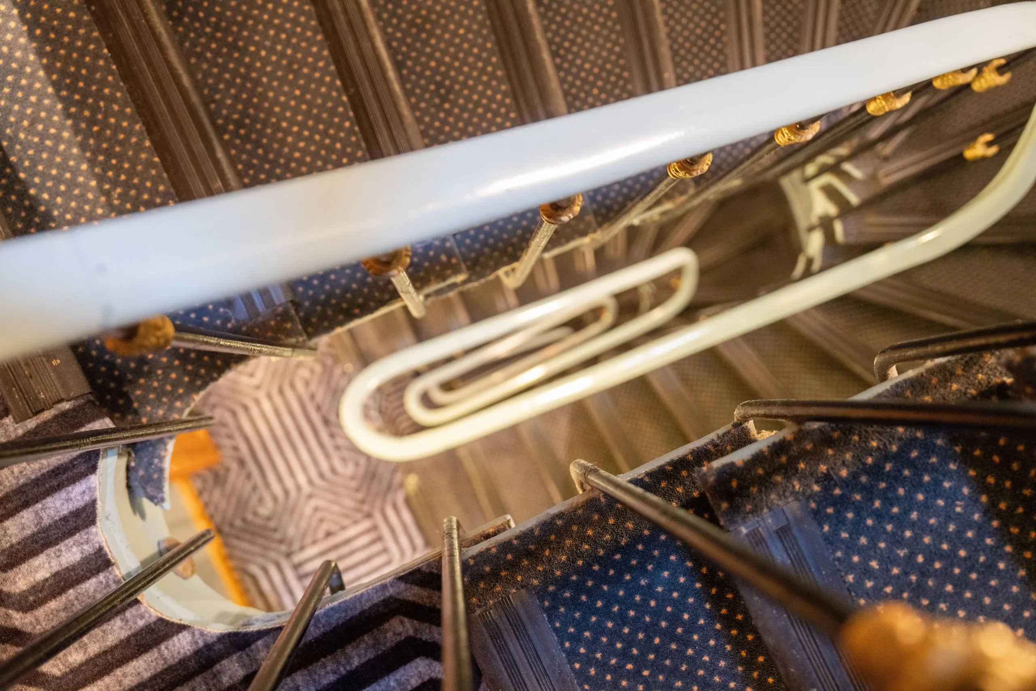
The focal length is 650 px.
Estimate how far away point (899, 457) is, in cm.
113.1
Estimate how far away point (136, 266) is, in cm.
78.7
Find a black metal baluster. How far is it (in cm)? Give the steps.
Pixel: (722, 549)
Edges: (573, 462), (844, 621)
Size in the image = √((844 − 573)² + (621 − 462)²) = 314 px
Real size ≈ 38.6 cm
Distance from the camera = focal length × real size / size in the image = 650 × 38.6 / 314 = 79.9 cm
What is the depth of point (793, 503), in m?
1.13
